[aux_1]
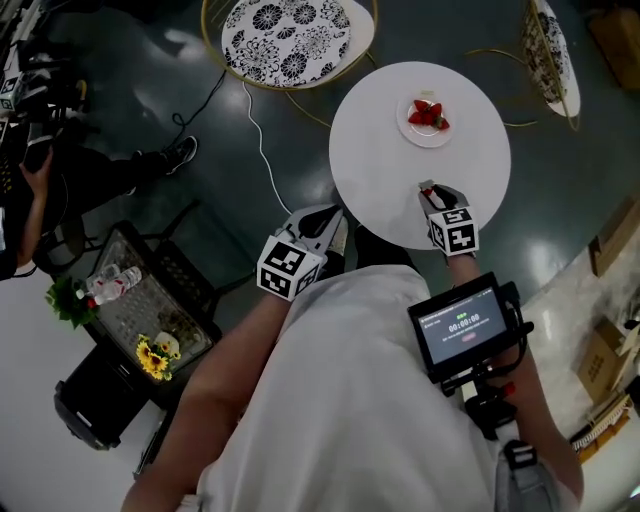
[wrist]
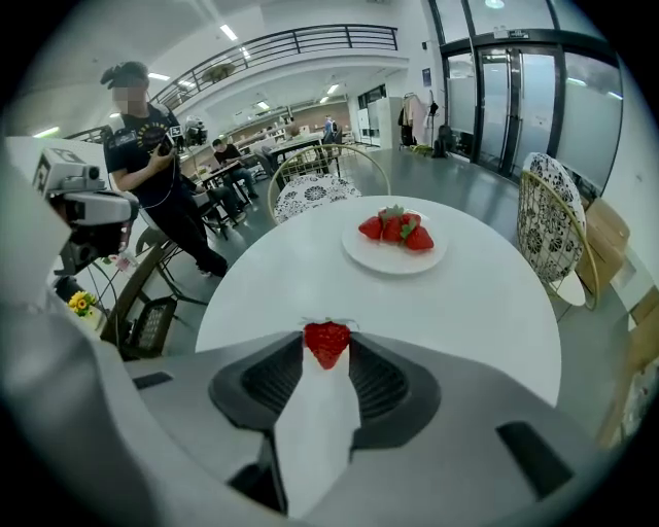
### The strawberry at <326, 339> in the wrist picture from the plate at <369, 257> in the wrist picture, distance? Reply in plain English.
distance from the strawberry at <326, 339> in the wrist picture to the plate at <369, 257> in the wrist picture is roughly 0.123 m

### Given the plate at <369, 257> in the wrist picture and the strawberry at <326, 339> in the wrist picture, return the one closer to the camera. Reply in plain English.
Of the plate at <369, 257> in the wrist picture and the strawberry at <326, 339> in the wrist picture, the shallower in depth is the strawberry.

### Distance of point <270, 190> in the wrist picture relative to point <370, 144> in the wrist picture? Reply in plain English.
Measured point to point, point <370, 144> in the wrist picture and point <270, 190> in the wrist picture are 5.147 m apart.

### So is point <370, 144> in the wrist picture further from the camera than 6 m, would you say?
no

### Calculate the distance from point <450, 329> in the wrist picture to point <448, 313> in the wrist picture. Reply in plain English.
The vector from point <450, 329> in the wrist picture to point <448, 313> in the wrist picture has a length of 0.018 m.

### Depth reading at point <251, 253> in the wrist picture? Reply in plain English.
Point <251, 253> in the wrist picture appears at a camera distance of 0.272 m.

